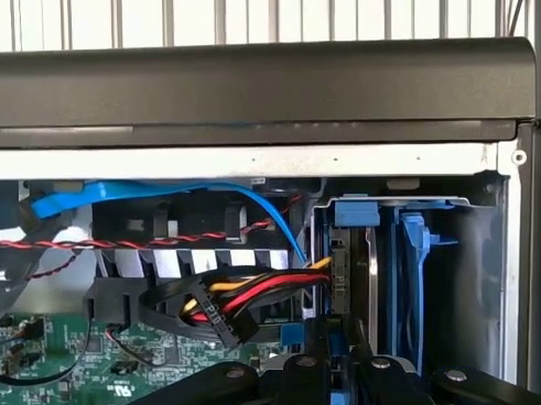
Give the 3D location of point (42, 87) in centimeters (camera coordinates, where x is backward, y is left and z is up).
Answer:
(-16.0, 8.1, 4.1)

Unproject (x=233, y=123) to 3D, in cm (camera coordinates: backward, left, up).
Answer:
(-15.2, 1.3, 2.7)

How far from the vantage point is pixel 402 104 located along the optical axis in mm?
144

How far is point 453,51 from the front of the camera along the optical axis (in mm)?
145

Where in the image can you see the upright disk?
(346, 330)

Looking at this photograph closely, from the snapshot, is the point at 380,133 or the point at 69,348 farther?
the point at 69,348

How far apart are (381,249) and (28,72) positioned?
160mm

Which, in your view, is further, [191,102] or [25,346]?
[25,346]

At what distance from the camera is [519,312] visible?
0.14 m

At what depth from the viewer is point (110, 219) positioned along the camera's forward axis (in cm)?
23.4

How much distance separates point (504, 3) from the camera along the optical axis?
0.31 metres

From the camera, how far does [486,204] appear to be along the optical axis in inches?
6.11

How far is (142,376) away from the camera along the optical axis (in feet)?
1.06

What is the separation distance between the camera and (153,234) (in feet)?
0.75

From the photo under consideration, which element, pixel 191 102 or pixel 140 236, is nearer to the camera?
pixel 191 102

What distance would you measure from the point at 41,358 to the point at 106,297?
0.454ft

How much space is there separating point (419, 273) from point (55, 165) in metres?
0.15

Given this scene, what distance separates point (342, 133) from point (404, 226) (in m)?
0.06
